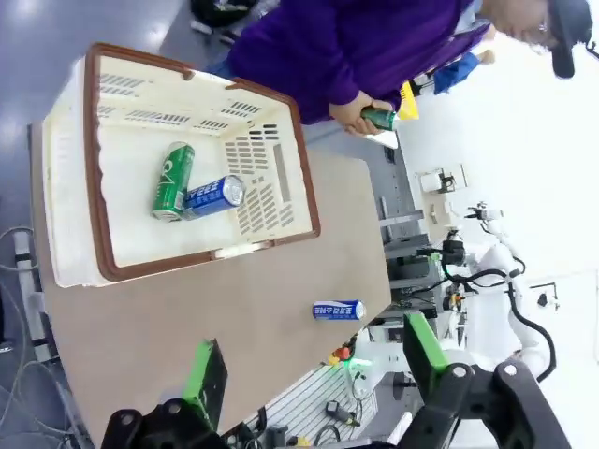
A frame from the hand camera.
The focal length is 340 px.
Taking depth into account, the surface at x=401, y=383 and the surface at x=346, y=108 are three hundred sixty-six centimetres apart.
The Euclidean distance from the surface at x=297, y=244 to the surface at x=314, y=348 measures twenty-eight centimetres.
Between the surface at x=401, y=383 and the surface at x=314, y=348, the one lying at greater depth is the surface at x=401, y=383.
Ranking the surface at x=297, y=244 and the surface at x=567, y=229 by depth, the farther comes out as the surface at x=567, y=229.
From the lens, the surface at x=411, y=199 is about four hundred forty-nine centimetres away.
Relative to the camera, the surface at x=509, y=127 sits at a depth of three hundred fifty-three centimetres.
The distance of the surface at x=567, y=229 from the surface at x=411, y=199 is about two hundred seventeen centimetres.
